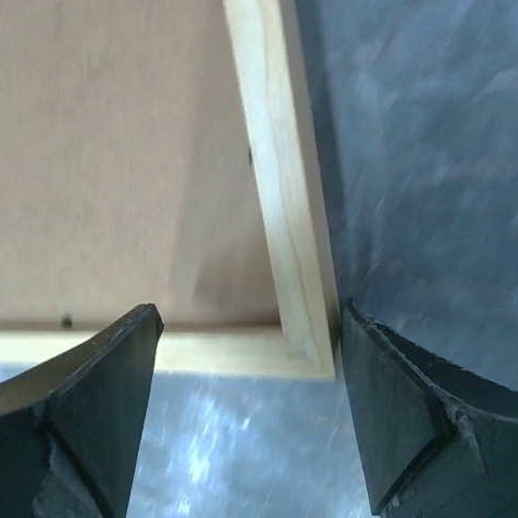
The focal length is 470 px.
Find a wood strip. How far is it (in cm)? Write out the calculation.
Location: (272, 69)
Opposite edges: (257, 192), (319, 180)
Span in the image = sqrt((319 - 257)**2 + (192 - 180)**2) = 63 px
Physical span ~ 1.9 cm
Distance = focal length * physical span / span in the image = 470 * 1.9 / 63 = 14.2 cm
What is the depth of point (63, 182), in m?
0.180
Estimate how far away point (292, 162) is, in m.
0.136
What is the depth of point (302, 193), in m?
0.137
